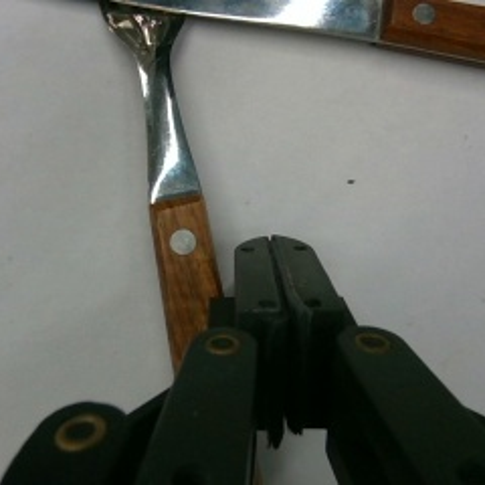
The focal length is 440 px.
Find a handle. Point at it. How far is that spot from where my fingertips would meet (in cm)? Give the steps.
Where the fingertips would meet: pixel (271, 272), depth ≈ 11.4 cm
Handle: pixel (188, 273), depth ≈ 9.2 cm
Forward = object depth - fingertip depth = 9.2 - 11.4 = -2.2 cm
Right of the fingertips ≈ -1.9 cm
Down from the fingertips ≈ -0.1 cm
Straight-line distance = √(forward² + right² + down²) = √((-2.2)² + (-1.9)² + (-0.1)²) = 2.9 cm
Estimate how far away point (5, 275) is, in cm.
11.0
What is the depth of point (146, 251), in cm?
11.3
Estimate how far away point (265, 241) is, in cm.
11.3
